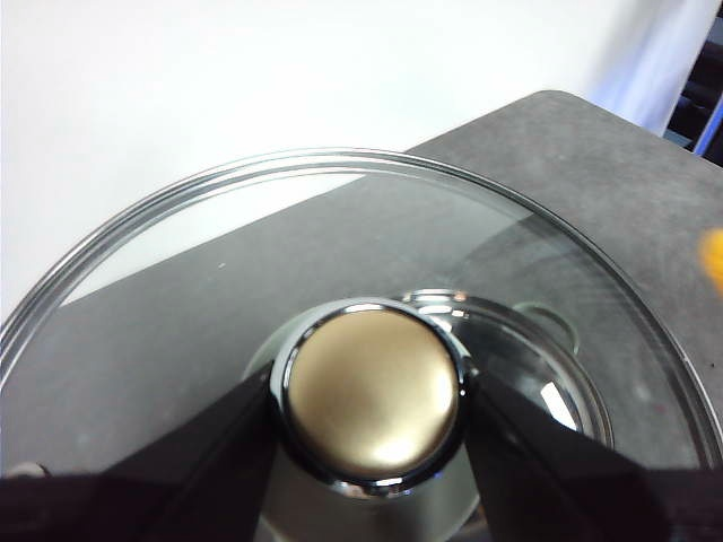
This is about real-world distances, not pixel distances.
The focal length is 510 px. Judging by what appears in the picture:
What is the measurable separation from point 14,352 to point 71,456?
416mm

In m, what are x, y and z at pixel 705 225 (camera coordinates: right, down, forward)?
(0.482, -0.067, 0.741)

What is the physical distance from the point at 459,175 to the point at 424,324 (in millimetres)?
134

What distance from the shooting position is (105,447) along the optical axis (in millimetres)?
514

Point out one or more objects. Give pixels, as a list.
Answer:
- glass lid [171,282]

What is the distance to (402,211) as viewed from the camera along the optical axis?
763 mm

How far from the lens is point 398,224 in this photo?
74.5 centimetres

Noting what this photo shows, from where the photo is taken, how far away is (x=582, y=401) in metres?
0.405

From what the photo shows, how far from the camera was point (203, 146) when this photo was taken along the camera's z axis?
63.8 centimetres

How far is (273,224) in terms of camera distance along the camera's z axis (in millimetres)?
746

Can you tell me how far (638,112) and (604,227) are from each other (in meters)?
0.855

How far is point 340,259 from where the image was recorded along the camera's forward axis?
0.696 meters

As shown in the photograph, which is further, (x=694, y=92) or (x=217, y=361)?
(x=694, y=92)

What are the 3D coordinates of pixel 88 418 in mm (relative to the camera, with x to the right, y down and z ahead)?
(-292, 153, 536)

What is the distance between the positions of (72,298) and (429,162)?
0.573 meters

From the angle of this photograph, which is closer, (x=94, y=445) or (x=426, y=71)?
(x=94, y=445)

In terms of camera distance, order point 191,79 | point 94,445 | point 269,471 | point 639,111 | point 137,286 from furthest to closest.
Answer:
point 639,111, point 137,286, point 191,79, point 94,445, point 269,471

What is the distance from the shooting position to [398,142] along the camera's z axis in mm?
861
